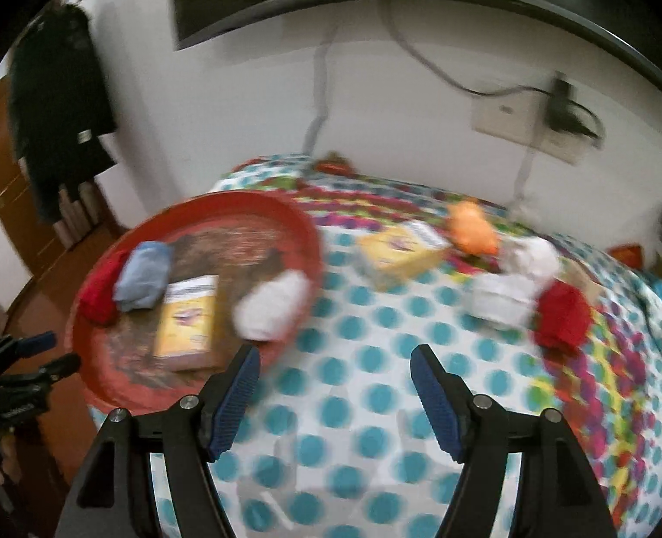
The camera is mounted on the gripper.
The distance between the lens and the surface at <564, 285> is one hundred seventy-two millimetres.
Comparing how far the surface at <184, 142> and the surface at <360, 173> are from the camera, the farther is the surface at <184, 142>.
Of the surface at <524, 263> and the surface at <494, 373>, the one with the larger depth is the surface at <524, 263>.
